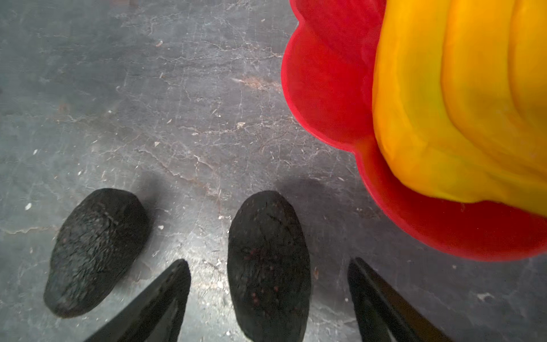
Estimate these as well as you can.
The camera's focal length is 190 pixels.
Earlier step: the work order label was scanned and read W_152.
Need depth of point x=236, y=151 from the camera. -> 17.3 centimeters.
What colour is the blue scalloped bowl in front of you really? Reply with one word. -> Red
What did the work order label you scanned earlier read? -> The work order label read W_152.
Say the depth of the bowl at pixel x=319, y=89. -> 13.4 centimeters.
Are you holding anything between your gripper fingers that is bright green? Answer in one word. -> No
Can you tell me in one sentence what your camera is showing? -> Two dark, bumpy, oval objects that look like avocados lie on a worn grey surface beside a red scalloped bowl holding something yellow, with dark gripper fingers at the bottom edge.
